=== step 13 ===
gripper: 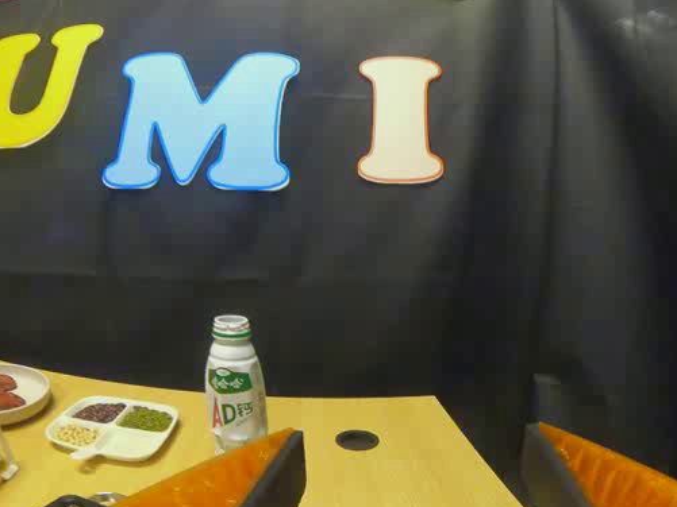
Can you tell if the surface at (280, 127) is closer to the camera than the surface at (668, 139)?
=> no
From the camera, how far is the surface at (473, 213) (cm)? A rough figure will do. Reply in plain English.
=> I'd say 83 cm.
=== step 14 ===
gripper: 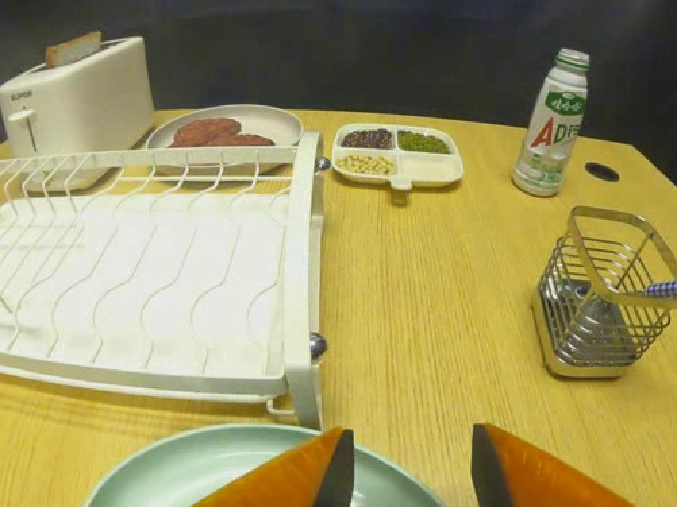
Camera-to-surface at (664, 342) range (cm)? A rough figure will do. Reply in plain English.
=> About 28 cm.
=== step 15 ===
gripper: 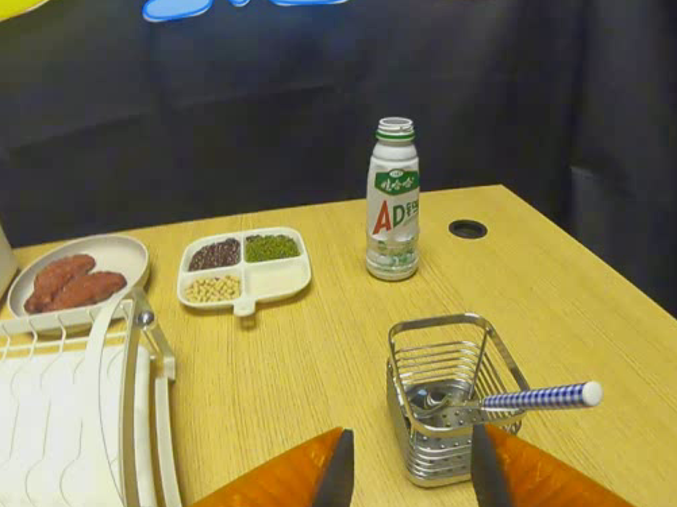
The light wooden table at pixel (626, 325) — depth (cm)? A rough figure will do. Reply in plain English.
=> It's roughly 38 cm from the lens.
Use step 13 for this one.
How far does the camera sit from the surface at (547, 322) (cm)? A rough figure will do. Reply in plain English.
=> That's 76 cm.
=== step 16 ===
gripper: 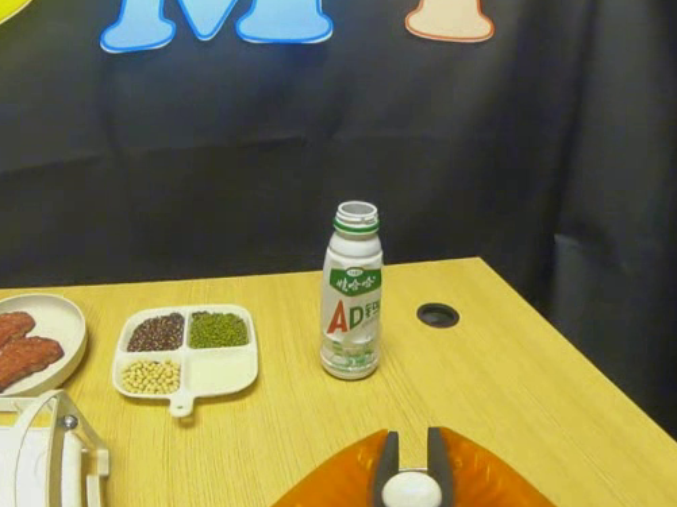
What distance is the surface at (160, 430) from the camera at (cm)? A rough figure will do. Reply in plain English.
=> Roughly 35 cm.
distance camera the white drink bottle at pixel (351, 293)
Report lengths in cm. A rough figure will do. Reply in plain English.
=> About 37 cm from the camera.
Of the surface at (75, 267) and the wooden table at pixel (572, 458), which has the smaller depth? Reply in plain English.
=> I'd say the wooden table at pixel (572, 458).
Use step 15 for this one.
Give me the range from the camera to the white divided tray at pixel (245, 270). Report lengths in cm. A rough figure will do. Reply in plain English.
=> Depth: 50 cm.
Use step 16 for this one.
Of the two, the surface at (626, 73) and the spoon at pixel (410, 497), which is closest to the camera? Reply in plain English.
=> The closer one is the spoon at pixel (410, 497).
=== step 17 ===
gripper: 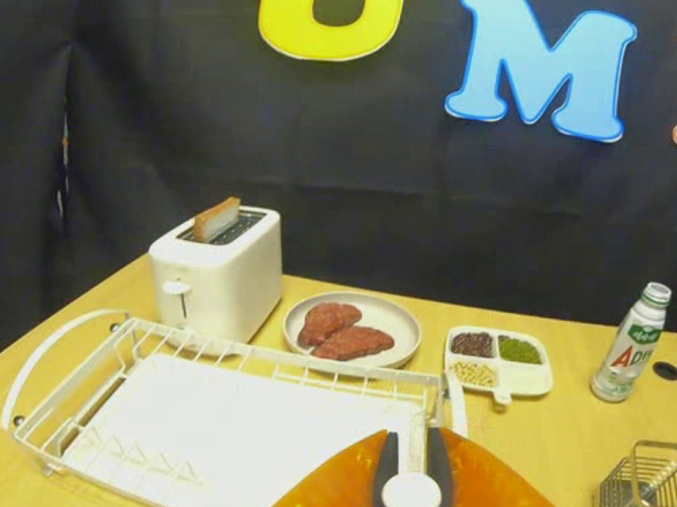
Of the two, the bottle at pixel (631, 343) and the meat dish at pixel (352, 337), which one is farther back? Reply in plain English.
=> The meat dish is the farther one.
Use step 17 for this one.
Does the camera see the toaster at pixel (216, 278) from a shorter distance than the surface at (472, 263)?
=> yes
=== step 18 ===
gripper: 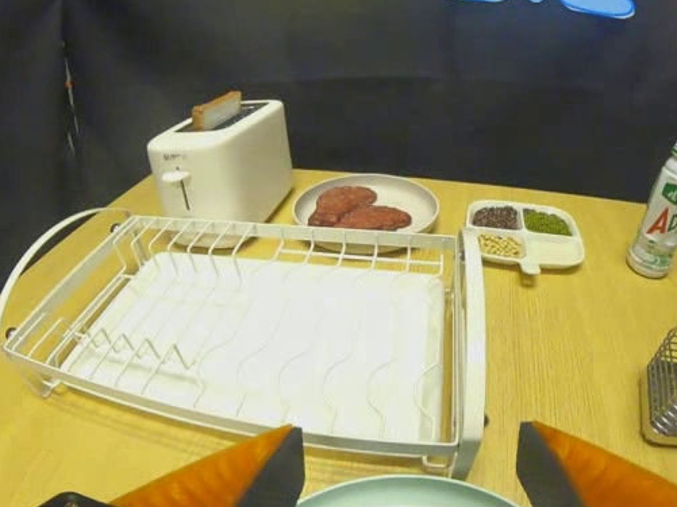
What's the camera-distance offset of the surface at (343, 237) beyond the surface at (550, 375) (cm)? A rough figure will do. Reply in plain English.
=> Looks like 11 cm.
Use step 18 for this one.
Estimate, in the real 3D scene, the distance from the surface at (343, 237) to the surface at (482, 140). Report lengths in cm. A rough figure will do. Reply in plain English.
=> Just about 47 cm.
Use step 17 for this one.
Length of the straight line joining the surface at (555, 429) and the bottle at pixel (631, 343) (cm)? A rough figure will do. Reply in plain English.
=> About 16 cm apart.
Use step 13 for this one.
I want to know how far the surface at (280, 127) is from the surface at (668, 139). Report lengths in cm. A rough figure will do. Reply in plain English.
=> Straight line: 68 cm.
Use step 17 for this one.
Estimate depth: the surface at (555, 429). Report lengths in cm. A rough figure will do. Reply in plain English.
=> About 45 cm.
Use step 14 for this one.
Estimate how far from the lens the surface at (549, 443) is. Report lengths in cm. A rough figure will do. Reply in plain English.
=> Its depth is about 22 cm.
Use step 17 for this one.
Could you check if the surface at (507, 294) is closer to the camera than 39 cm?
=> no
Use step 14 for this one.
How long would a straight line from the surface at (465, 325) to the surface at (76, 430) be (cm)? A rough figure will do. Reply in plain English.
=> 28 cm
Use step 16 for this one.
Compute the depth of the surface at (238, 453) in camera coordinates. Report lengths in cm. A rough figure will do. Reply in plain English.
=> It's roughly 33 cm from the lens.
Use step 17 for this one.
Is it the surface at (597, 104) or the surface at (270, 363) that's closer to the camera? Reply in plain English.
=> The surface at (270, 363) is closest.
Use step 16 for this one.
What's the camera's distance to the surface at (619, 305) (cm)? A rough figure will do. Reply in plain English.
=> It's about 72 cm away.
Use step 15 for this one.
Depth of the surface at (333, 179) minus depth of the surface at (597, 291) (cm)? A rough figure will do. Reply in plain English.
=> 37 cm behind.
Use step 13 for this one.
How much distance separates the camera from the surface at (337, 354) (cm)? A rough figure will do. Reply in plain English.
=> 80 cm, roughly.
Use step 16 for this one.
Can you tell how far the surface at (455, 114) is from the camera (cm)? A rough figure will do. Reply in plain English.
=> Roughly 74 cm from the viewpoint.
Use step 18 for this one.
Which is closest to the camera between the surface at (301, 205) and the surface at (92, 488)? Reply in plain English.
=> Looks like the surface at (92, 488).
